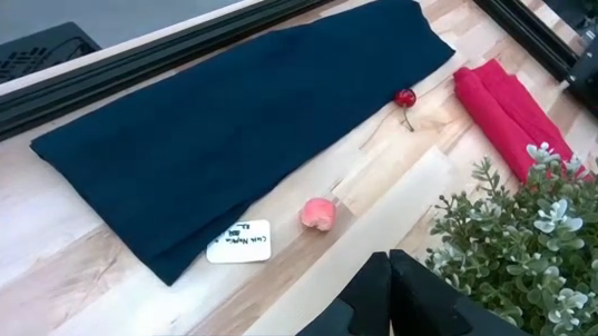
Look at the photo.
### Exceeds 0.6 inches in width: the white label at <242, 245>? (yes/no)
Yes.

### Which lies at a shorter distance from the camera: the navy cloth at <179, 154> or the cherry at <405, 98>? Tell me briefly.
The navy cloth is closer.

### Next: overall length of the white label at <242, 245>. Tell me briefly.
Somewhere around 1.8 inches.

